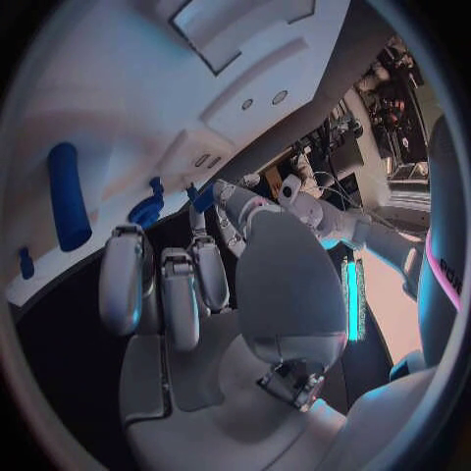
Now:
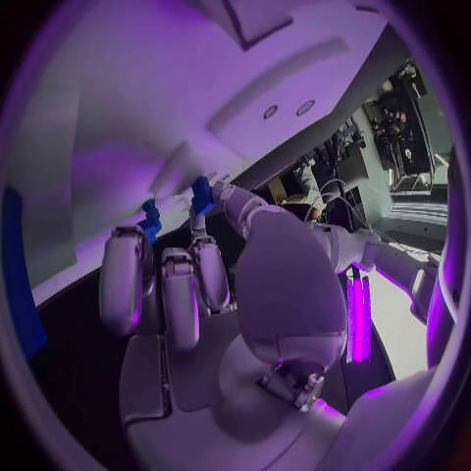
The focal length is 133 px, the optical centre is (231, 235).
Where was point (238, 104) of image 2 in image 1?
[221, 101]
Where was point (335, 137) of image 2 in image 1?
[326, 124]
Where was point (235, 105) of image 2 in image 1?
[219, 102]
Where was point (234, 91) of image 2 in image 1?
[217, 93]
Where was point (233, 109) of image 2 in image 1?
[217, 105]
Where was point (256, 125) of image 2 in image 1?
[238, 115]
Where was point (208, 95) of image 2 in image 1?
[199, 98]
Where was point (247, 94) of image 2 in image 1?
[227, 94]
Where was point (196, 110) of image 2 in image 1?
[191, 108]
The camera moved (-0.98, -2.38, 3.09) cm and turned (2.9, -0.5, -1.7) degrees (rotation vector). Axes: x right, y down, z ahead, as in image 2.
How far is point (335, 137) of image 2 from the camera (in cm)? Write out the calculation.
Same point in image 1: (326, 124)
Lens distortion: too large to triangulate
Depth by eye ≈ 43.6 cm
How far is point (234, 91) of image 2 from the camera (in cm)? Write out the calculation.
Same point in image 1: (217, 93)
Lens distortion: too large to triangulate
Depth by eye ≈ 6.0 cm
